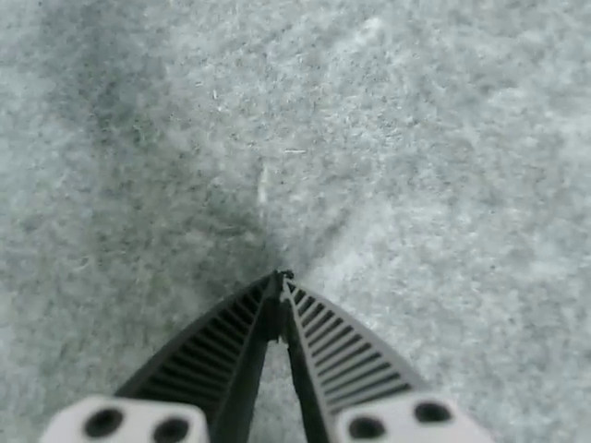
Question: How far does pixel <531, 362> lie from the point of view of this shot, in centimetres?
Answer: About 13 cm from the camera.

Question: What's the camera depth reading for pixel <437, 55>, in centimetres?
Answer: The camera is 14 cm from pixel <437, 55>.

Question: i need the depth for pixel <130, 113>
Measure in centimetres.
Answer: That's 14 cm.

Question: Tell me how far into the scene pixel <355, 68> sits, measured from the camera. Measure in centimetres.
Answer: It's about 14 cm away.

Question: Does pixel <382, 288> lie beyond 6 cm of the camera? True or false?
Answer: true

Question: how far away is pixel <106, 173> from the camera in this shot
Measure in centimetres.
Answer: The camera is 14 cm from pixel <106, 173>.

